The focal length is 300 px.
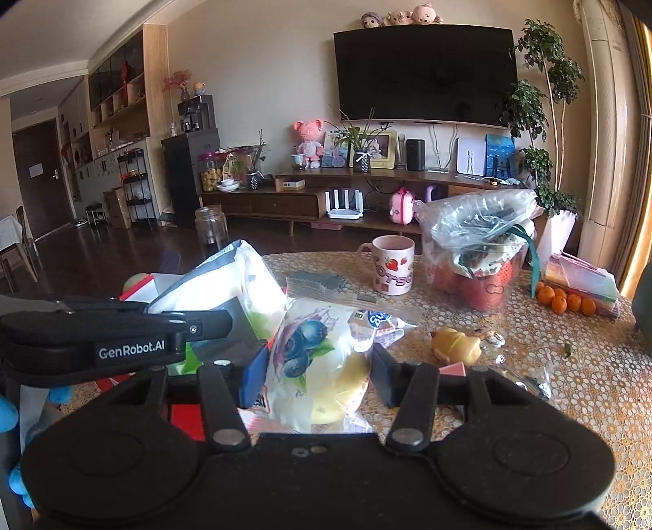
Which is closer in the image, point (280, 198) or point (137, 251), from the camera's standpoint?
point (280, 198)

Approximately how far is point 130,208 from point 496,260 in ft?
11.570

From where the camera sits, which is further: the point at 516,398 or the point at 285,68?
the point at 285,68

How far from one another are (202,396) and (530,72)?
2.032 meters

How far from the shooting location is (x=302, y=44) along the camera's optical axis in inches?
68.09

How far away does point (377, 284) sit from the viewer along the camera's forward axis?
1.870 feet

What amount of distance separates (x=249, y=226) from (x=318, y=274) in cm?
194.1

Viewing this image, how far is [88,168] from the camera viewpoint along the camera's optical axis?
3174 mm

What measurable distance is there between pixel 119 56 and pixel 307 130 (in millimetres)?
2649

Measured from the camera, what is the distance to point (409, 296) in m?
0.554

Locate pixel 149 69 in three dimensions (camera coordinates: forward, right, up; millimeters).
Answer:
(2125, -1690, 2080)

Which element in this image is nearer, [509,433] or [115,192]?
[509,433]

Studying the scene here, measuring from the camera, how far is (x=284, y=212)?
2.112 m

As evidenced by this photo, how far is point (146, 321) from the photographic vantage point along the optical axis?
0.112 m

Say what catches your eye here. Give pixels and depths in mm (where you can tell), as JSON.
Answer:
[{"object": "red box", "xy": [139, 289], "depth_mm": 453}, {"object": "strawberry mug", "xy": [391, 265], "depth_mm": 530}, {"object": "round lace-covered table", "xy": [571, 387]}, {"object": "yellow toy", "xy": [454, 347], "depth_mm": 362}, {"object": "blueberry bread packet", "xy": [318, 359], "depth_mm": 128}, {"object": "plastic-wrapped fruit basket", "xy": [477, 252], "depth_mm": 461}]

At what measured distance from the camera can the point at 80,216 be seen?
12.217ft

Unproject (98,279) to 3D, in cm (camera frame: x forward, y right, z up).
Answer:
(192.6, -173.8, -0.7)

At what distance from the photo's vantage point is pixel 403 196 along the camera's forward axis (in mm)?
1717
